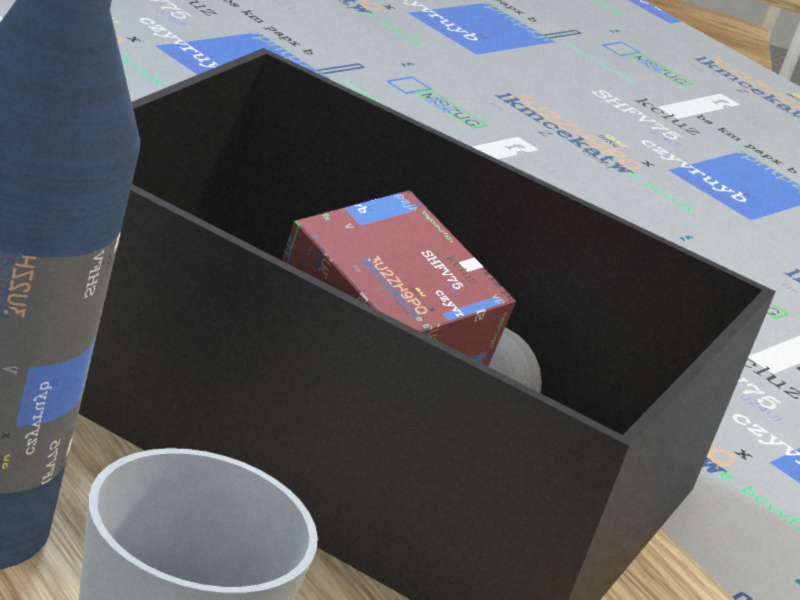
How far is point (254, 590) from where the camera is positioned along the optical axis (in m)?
0.67

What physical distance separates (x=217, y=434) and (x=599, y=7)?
856 millimetres

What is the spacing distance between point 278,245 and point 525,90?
1.349 feet

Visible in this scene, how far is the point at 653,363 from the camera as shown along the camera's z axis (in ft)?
3.28

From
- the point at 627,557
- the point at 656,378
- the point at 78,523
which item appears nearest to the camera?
the point at 78,523

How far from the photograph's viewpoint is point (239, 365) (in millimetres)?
873

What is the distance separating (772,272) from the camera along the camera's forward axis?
50.47 inches

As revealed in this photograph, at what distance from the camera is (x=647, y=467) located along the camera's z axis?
859mm

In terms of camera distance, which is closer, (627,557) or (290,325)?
(290,325)

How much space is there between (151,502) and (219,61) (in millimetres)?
648

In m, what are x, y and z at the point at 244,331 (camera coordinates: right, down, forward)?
(-0.068, 0.014, 0.865)

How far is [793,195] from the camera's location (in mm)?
1407

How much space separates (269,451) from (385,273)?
0.09 metres

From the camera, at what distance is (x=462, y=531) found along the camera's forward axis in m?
0.85

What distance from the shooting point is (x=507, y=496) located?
83.0 centimetres

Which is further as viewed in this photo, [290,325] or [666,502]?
[666,502]

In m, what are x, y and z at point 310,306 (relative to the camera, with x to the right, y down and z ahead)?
(-0.038, 0.003, 0.845)

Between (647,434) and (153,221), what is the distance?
0.23 metres

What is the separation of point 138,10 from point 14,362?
655 mm

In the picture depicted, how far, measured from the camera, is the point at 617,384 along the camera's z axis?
1013 millimetres

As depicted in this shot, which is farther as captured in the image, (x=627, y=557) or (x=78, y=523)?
(x=627, y=557)

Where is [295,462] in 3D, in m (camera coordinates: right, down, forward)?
(-0.046, 0.072, 0.875)

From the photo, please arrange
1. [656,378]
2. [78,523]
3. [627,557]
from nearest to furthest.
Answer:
[78,523] < [627,557] < [656,378]
